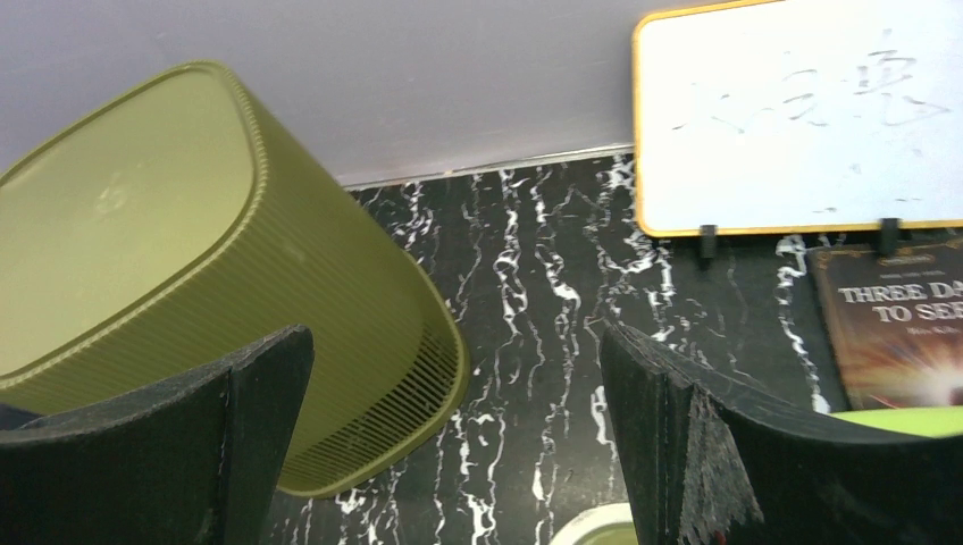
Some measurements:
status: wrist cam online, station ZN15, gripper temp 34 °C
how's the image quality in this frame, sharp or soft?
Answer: It's a bit soft and grainy, but large shapes and the bigger printed text are still readable.
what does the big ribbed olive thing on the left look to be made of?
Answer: Plastic, by the look of it
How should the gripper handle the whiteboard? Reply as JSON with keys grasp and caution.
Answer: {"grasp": "pinch the frame at its edge", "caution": "keep off the writing surface so the marks don't smear"}
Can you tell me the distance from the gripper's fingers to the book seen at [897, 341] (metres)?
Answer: 0.431
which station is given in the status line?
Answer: ZN15
